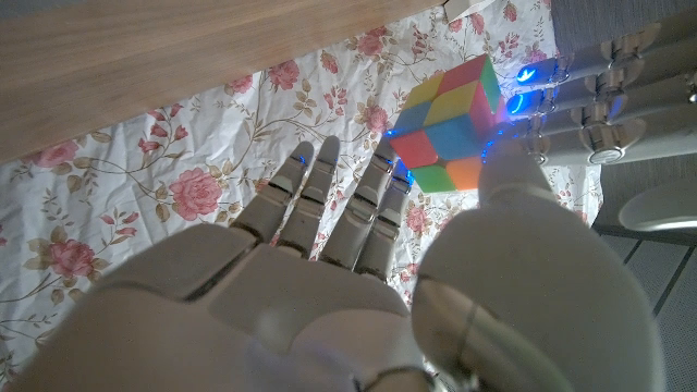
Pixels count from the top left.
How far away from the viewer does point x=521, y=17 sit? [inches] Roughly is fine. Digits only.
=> 27
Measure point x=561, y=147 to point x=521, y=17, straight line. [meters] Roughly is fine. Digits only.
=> 0.78
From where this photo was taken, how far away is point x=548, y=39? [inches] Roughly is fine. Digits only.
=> 27
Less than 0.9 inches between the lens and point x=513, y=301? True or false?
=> false
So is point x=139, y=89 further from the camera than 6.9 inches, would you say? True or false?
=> true
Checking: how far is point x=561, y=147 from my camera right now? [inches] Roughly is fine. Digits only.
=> 6
